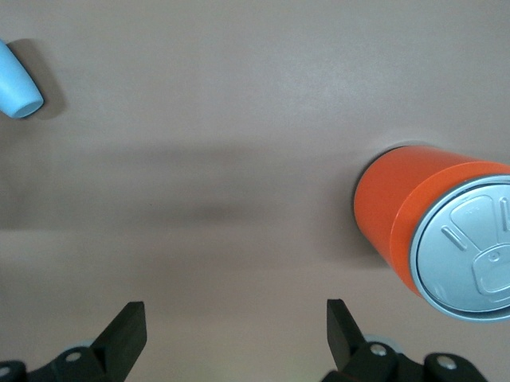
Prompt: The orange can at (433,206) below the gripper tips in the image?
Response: no

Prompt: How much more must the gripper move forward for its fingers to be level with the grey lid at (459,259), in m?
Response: 0.152

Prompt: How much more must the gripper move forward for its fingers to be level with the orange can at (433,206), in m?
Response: 0.148

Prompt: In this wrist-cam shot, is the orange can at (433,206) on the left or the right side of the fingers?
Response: right

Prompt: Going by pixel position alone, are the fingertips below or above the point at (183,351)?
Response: above

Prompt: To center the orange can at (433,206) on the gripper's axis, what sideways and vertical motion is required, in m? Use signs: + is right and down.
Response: [0.190, -0.028]

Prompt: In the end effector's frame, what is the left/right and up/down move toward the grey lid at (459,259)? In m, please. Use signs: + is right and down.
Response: [0.225, 0.028]

